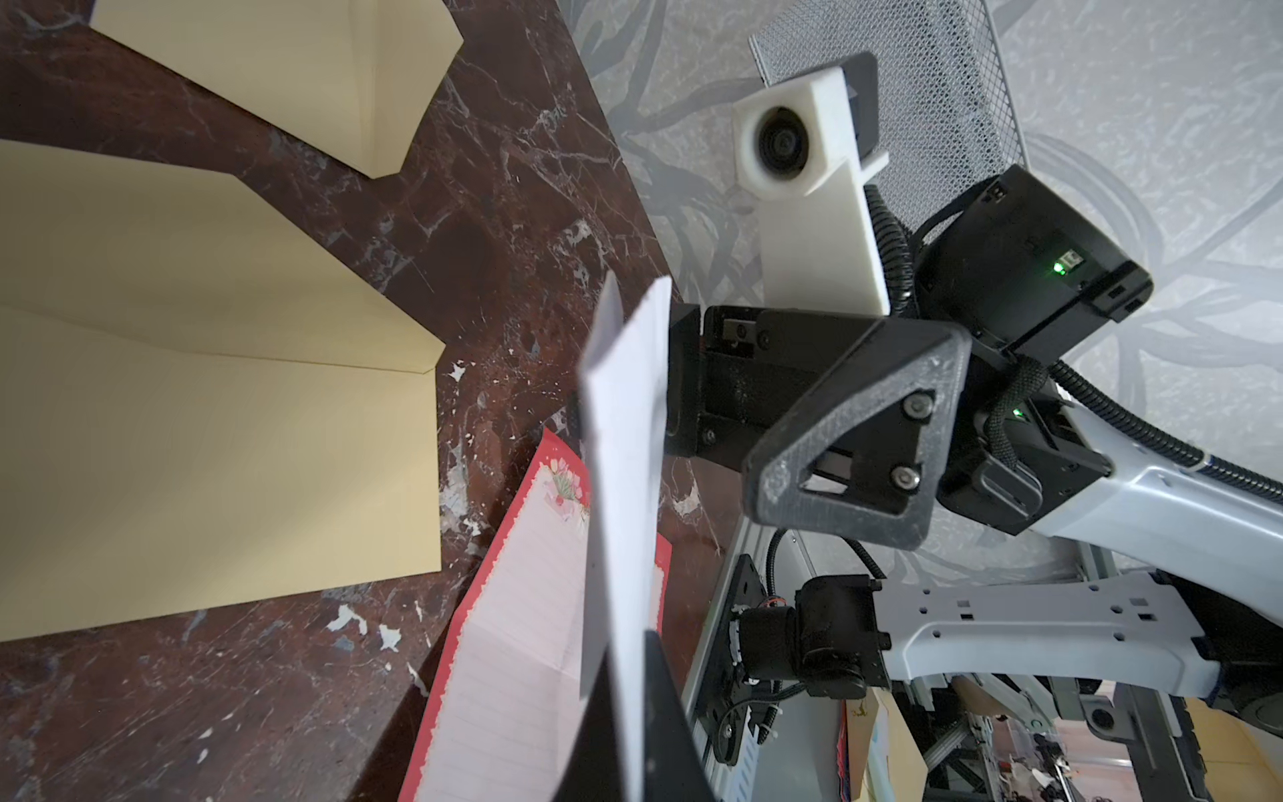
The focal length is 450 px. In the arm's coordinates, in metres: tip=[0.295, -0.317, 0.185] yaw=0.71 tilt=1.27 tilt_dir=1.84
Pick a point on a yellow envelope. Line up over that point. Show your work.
Yellow envelope: pixel (220, 385)
Going straight down, the gripper lands at: (293, 680)
Error right in the picture ≈ -0.065 m
Error up in the picture ≈ 0.098 m
Picture right, in the arm's axes = (cos(yaw), sin(yaw)) = (cos(0.71), sin(0.71)) = (0.758, 0.652)
Picture up, in the arm's axes = (-sin(yaw), cos(yaw)) = (-0.652, 0.758)
Move = error right × picture right + error up × picture up = -0.065 × (0.758, 0.652) + 0.098 × (-0.652, 0.758) = (-0.113, 0.032) m
Goal = tip + move = (0.295, -0.317) + (-0.113, 0.032) = (0.182, -0.285) m
Distance to move = √((-0.113)² + 0.032²) = 0.117 m
Lined up already (within 0.02 m)? 0.117 ≥ 0.02, so no
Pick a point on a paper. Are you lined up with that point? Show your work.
Paper: pixel (336, 68)
Going straight down, the gripper lands at: (293, 680)
Error right in the picture ≈ -0.091 m, after correcting for the viewing angle (in raw pixels, the point is right of the landing spot)
Error up in the picture ≈ 0.297 m
Picture right, in the arm's axes = (cos(yaw), sin(yaw)) = (cos(0.71), sin(0.71)) = (0.758, 0.652)
Picture up, in the arm's axes = (-sin(yaw), cos(yaw)) = (-0.652, 0.758)
Move = error right × picture right + error up × picture up = -0.091 × (0.758, 0.652) + 0.297 × (-0.652, 0.758) = (-0.263, 0.166) m
Goal = tip + move = (0.295, -0.317) + (-0.263, 0.166) = (0.032, -0.151) m
Distance to move = √((-0.263)² + 0.166²) = 0.311 m
Lined up (within 0.02 m)? 0.311 ≥ 0.02, so no
